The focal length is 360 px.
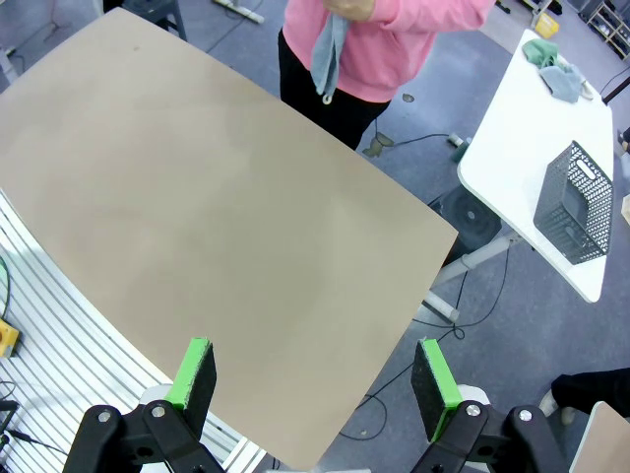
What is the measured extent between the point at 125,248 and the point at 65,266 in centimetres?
13.4

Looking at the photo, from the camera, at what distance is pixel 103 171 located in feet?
2.11

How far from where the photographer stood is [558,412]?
1.57 meters

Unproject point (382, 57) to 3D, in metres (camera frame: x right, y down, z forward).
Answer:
(0.152, -0.430, 0.737)

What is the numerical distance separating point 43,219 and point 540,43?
182.9cm

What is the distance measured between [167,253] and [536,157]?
105.0cm

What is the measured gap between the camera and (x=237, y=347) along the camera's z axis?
0.59 meters

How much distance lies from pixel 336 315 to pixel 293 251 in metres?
0.14

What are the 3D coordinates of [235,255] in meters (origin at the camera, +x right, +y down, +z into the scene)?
(-0.149, 0.021, 0.646)

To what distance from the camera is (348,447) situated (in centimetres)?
139.4

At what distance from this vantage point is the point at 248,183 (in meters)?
0.70

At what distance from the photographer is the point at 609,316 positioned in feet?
6.17

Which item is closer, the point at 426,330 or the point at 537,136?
the point at 537,136

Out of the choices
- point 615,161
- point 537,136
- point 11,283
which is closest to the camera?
point 11,283

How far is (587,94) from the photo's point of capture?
121.0cm

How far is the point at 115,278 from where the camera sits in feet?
1.91

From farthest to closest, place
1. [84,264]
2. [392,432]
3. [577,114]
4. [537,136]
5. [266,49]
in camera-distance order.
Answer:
[266,49] > [392,432] > [577,114] > [537,136] > [84,264]

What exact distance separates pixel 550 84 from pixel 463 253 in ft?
2.66

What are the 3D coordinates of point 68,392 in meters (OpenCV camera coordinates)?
(-0.547, 0.327, 0.602)

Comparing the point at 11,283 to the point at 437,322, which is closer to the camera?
the point at 11,283

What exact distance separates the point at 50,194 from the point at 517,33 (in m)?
4.11

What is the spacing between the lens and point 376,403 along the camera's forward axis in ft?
4.86

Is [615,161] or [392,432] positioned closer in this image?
[392,432]
